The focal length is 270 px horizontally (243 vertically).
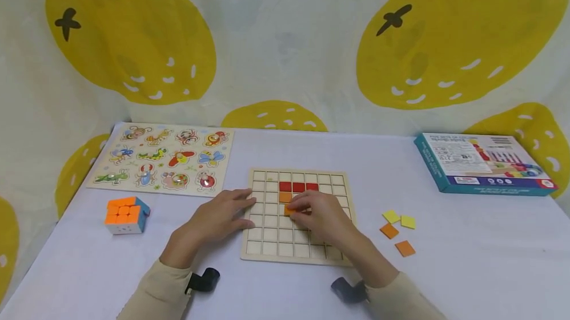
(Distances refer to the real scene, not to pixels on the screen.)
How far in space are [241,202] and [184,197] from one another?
140 millimetres

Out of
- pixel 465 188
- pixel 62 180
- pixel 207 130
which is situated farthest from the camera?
pixel 207 130

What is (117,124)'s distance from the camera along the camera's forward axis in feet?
2.21

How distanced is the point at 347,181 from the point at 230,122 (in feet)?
1.09

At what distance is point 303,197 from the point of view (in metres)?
0.50

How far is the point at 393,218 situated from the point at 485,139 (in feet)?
1.14

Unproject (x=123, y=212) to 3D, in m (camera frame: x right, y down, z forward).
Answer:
(-0.294, 0.107, 0.467)

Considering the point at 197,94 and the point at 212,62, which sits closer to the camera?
the point at 212,62

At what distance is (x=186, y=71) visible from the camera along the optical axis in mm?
549

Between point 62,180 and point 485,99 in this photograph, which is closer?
point 62,180

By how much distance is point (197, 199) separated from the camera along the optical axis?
0.57 metres

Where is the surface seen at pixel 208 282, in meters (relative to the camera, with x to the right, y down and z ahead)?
(-0.125, 0.219, 0.436)

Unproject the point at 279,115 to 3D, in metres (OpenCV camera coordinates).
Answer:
(-0.015, -0.124, 0.664)

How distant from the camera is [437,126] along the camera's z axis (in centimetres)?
70.2

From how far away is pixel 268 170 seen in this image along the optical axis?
2.041 feet

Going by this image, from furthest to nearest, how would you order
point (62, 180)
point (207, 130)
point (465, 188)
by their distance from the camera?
point (207, 130) → point (465, 188) → point (62, 180)

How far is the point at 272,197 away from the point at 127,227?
28.5 cm

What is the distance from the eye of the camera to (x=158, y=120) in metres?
0.68

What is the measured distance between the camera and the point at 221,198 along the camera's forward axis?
19.53 inches

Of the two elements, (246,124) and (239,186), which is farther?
(246,124)

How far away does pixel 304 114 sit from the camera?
2.185 feet

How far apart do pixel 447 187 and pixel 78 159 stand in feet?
2.64

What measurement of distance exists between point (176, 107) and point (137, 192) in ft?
0.81
